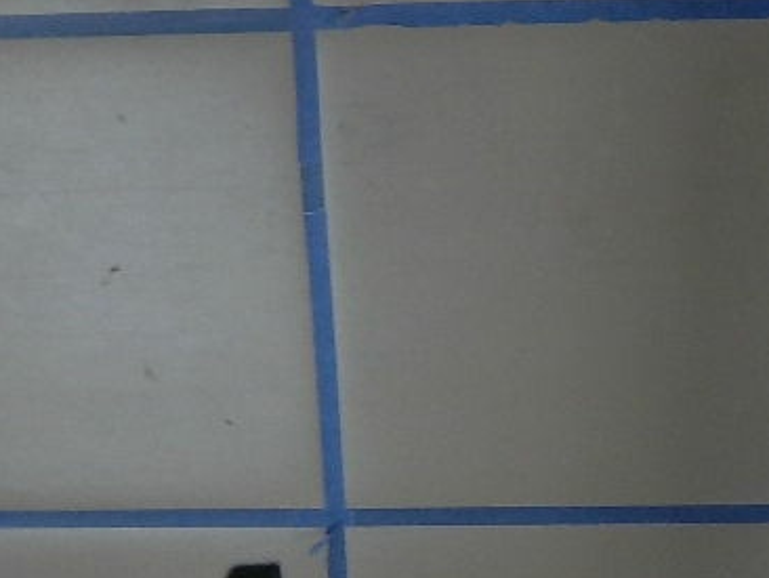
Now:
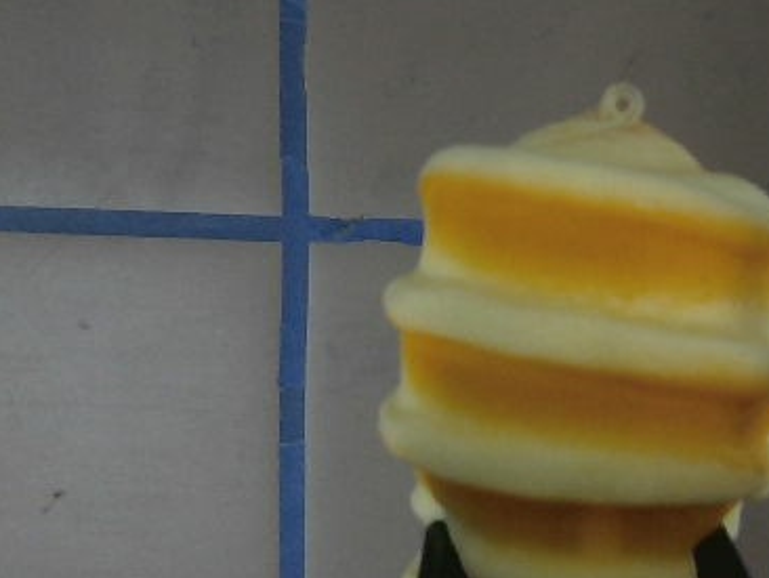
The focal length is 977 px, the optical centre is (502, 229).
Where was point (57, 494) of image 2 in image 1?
[114, 269]
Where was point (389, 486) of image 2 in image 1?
[401, 245]
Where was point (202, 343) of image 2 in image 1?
[228, 128]
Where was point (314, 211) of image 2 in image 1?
[317, 0]
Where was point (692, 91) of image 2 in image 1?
out of view
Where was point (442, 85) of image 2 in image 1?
out of view
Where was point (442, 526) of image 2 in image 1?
on the gripper
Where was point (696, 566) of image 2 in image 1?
on the gripper
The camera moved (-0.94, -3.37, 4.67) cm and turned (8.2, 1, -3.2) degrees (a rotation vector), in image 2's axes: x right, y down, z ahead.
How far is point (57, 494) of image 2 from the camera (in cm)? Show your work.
Same point in image 1: (114, 269)
Lens distortion: small
With the camera's turn undone = (114, 269) rotated by (-8.2, -1, 3.2) degrees = (83, 389)
Shift in y = 389 − 494 = -105 px
Pixels from centre = 389 − 229 = 160 px
Depth = (focal length × move down − pixels from centre × move ahead) ÷ shift = (977 × (-3.37) − 160 × 4.67) ÷ (-105) = (-3292.49 − 747.2) ÷ (-105) = -4039.69 ÷ (-105) = 38.5 cm
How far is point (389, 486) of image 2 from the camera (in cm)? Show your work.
Same point in image 1: (401, 245)
Lens distortion: small
With the camera's turn undone = (401, 245) rotated by (-8.2, -1, 3.2) degrees = (378, 380)
Shift in y = 380 − 486 = -106 px
Pixels from centre = 380 − 229 = 151 px
Depth = (focal length × move down − pixels from centre × move ahead) ÷ shift = (977 × (-3.37) − 151 × 4.67) ÷ (-106) = (-3292.49 − 705.17) ÷ (-106) = -3997.66 ÷ (-106) = 37.7 cm
